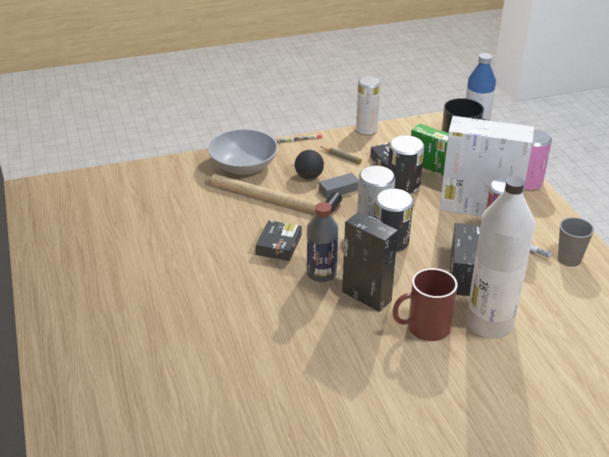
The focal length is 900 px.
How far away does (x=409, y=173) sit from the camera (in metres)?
1.94

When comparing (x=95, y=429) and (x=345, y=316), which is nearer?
(x=95, y=429)

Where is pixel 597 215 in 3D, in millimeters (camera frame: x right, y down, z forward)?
(1107, -48, 3406)

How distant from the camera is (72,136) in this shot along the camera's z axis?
12.590ft

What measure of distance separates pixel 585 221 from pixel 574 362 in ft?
1.07

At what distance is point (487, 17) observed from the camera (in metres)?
4.83

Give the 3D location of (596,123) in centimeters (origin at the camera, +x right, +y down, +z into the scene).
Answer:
(128.1, -45.9, 394.9)

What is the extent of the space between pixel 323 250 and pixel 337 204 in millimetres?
247

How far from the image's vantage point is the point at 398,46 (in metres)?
4.55

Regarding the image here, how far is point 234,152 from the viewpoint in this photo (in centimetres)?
209.1

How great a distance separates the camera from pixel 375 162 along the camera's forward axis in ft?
6.81

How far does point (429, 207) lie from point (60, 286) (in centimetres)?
78.3

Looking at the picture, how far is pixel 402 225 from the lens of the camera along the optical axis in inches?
69.71

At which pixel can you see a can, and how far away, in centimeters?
(368, 105), 211.9 centimeters

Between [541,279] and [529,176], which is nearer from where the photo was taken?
[541,279]

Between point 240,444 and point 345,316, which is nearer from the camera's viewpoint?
point 240,444

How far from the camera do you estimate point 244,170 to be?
1.98m

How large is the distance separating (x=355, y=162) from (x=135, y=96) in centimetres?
227.8
